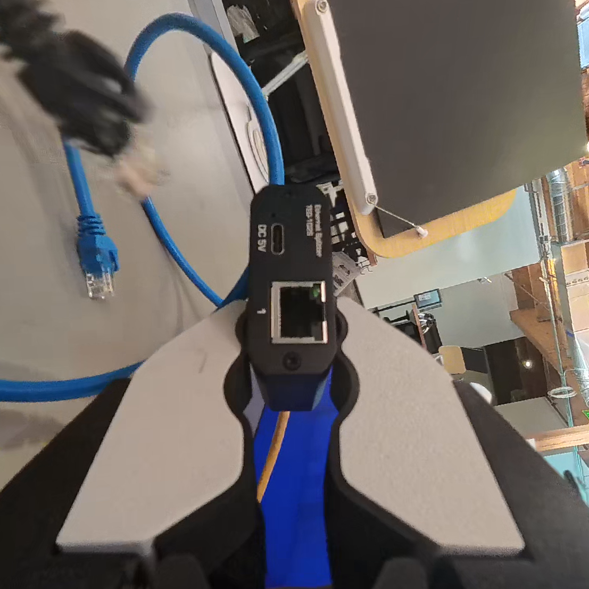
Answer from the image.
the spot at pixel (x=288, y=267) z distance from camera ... 10.9 centimeters
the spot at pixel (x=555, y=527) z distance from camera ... 6.2 centimeters
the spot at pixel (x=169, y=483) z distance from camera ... 6.8 centimeters
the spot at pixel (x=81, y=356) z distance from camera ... 18.7 centimeters
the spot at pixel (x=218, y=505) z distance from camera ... 6.5 centimeters
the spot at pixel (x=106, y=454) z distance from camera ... 7.3 centimeters
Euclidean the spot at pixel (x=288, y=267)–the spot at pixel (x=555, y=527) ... 7.5 centimeters
